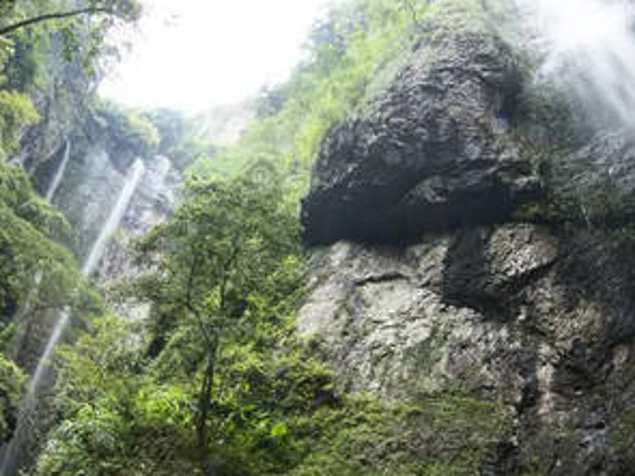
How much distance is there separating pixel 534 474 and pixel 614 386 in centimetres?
213

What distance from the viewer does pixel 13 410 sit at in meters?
16.3

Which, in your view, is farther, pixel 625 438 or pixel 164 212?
pixel 164 212

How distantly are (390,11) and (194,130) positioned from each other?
24751 mm

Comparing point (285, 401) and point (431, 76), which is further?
point (431, 76)

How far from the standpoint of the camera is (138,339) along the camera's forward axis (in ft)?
48.9

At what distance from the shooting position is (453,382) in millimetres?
13492

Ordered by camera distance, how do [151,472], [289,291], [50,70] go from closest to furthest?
[151,472] < [289,291] < [50,70]

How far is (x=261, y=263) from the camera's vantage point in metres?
12.6

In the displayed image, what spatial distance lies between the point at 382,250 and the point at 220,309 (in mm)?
5719

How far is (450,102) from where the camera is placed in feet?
55.4

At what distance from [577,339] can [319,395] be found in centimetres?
499

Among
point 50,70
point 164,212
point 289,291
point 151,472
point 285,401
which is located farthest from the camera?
point 164,212

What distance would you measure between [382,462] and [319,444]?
1.20 meters

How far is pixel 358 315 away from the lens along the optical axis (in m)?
15.5

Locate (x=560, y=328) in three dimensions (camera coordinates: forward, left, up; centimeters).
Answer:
(1367, -469, -174)

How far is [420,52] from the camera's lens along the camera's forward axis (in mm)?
18410

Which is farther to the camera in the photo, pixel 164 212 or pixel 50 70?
pixel 164 212

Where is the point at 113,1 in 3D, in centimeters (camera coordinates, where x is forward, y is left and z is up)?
(824, 223, 262)

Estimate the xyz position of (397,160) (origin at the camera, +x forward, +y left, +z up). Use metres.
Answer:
(16.83, -1.88, 1.81)

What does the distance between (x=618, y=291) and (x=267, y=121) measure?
665 inches

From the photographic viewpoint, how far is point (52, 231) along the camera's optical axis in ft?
86.1

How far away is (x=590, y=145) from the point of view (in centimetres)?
1584
